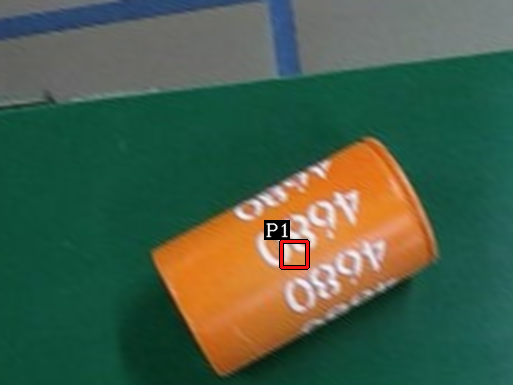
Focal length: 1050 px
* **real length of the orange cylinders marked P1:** 8 centimeters
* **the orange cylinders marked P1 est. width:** 5 centimeters
